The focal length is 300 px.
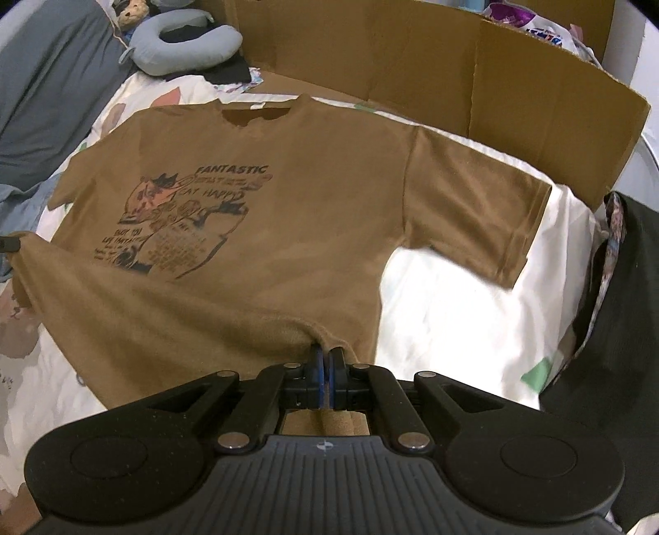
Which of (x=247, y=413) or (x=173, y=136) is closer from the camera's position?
(x=247, y=413)

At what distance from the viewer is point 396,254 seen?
29.9cm

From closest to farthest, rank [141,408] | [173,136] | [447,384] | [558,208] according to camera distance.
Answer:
[141,408] < [447,384] < [558,208] < [173,136]

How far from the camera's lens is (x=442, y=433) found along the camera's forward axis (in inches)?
2.53

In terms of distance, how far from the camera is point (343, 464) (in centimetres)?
5.0

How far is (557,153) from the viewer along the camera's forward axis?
307 mm

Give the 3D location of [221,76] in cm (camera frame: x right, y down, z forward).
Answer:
(-24.1, -45.6, 56.7)

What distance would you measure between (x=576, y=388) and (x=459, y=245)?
17.6 cm

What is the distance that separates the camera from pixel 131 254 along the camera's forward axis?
0.305m

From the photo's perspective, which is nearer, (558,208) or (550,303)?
(550,303)

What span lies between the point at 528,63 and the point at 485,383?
36.7cm

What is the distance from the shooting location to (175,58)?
0.493 meters

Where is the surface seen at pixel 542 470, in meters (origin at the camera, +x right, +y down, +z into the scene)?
(0.041, 0.037, 0.040)

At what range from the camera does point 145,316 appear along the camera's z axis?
187 millimetres

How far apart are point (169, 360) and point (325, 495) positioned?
0.174 m

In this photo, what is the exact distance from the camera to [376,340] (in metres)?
0.252

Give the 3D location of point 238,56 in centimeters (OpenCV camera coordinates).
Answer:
(-21.9, -54.0, 59.3)

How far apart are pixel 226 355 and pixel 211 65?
0.674m

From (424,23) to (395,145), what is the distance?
0.210 m

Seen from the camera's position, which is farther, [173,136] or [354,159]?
[173,136]

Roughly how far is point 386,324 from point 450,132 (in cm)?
35.8

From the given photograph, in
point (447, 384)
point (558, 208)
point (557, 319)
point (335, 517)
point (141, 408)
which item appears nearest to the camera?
point (335, 517)

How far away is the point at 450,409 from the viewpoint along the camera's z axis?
0.217 ft
